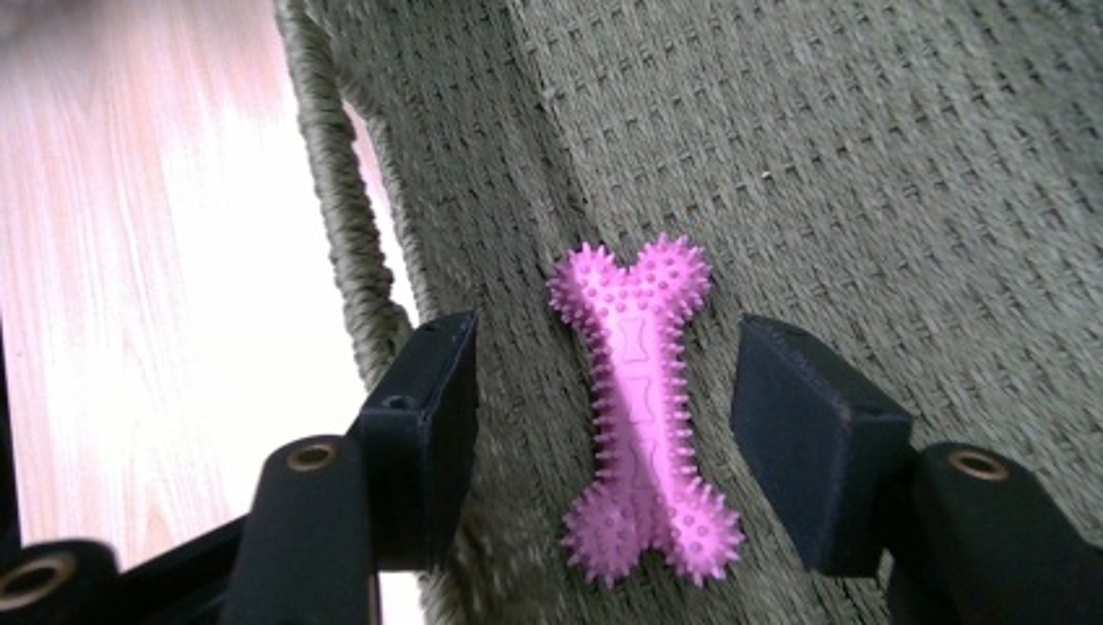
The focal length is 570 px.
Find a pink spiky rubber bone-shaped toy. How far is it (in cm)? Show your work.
Pixel: (649, 503)
Endpoints: (616, 265), (653, 546)
Size in pixels = √((653 − 616)² + (546 − 265)²) = 283 px
Physical size ≈ 9.5 cm
Depth = focal length × physical size ÷ size in pixels = 570 × 9.5 ÷ 283 = 19.1 cm
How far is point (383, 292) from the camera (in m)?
0.126
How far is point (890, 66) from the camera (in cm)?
22.6
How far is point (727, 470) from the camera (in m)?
0.207
